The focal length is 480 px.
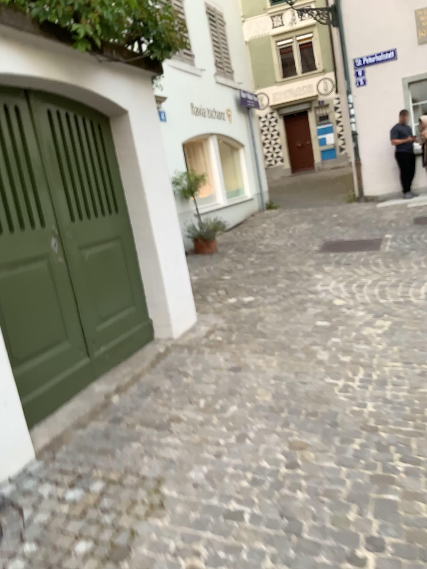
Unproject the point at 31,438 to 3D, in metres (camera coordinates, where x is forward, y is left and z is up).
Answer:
(2.53, 0.97, -0.82)

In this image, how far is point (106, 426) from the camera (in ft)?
8.77

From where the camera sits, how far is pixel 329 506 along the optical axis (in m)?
1.92

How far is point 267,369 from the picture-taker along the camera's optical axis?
321 centimetres

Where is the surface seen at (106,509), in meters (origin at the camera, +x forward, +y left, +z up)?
(2.03, 0.45, -0.95)

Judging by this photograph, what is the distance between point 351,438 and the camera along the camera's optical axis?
2.35 meters

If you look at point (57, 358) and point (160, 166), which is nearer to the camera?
point (57, 358)

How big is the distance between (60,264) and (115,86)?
1.37 meters

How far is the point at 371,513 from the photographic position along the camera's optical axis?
1864 millimetres

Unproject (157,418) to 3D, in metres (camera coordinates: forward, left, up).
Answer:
(2.72, 0.32, -0.77)

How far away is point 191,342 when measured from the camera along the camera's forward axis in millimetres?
3844

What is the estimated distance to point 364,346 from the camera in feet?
11.2

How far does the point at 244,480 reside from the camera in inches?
83.7

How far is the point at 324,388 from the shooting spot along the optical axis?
2.86 m

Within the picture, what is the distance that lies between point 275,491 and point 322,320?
2.16 meters

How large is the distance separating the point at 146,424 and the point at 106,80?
7.65 feet

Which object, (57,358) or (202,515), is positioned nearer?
(202,515)

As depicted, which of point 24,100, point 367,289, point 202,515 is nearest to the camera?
point 202,515

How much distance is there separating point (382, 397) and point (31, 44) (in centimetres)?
279

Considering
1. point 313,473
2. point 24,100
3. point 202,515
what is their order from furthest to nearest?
point 24,100 → point 313,473 → point 202,515

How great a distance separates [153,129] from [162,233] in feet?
2.78

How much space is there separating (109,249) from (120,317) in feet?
1.72
